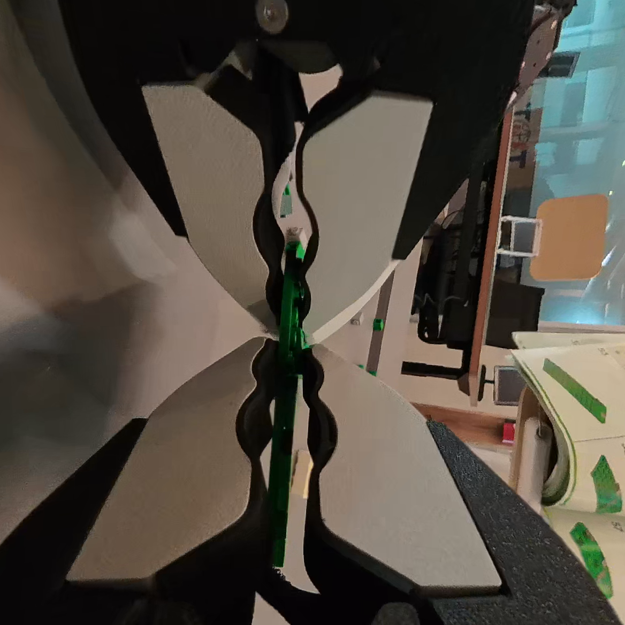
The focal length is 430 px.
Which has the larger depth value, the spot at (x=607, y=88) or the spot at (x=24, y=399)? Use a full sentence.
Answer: In this photo, of the spot at (x=607, y=88) and the spot at (x=24, y=399), the more distant one is the spot at (x=607, y=88).
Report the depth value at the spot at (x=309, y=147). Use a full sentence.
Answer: The scene depth at the spot at (x=309, y=147) is 10.5 centimetres.
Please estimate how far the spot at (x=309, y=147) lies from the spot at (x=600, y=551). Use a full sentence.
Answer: The direct distance between the spot at (x=309, y=147) and the spot at (x=600, y=551) works out to 41.6 centimetres.
